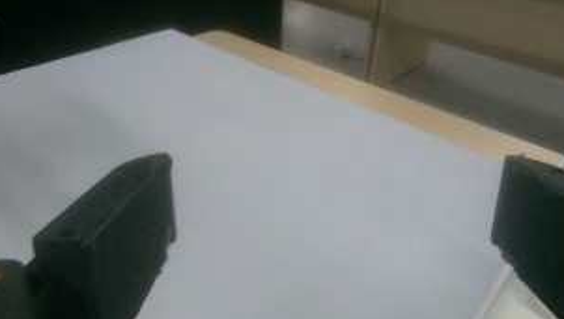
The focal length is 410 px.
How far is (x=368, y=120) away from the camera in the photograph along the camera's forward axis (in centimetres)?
44.3

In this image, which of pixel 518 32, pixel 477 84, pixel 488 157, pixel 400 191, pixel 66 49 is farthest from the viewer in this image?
pixel 477 84

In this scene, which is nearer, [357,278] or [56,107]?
[357,278]

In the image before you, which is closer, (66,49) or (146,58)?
(146,58)

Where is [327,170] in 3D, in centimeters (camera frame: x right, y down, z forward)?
(4.2, 1.0, 37.0)

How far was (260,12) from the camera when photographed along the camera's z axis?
1536mm

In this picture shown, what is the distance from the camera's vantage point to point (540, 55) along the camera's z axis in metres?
1.403

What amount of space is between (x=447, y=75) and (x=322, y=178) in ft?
6.608

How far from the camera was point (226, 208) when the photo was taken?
1.072 feet

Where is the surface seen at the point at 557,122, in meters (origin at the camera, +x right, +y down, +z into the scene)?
(1.255, -0.170, 1.785)

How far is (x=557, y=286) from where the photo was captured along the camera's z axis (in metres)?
0.078

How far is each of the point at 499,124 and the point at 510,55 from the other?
1.176 ft

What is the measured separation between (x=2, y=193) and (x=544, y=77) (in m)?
2.491

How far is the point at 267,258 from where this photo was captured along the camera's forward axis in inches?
11.29

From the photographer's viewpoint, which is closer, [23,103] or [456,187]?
[456,187]

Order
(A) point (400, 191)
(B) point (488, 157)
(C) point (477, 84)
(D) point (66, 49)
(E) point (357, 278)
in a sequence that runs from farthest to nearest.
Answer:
(C) point (477, 84), (D) point (66, 49), (B) point (488, 157), (A) point (400, 191), (E) point (357, 278)

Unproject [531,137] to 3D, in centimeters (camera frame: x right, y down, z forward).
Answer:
(104.0, -9.3, 164.0)

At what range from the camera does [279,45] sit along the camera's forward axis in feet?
5.170

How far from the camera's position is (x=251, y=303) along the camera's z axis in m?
0.258

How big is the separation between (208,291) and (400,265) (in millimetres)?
132

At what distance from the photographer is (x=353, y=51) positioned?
2.312 metres

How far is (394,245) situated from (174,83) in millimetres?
335

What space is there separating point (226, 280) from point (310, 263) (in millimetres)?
58
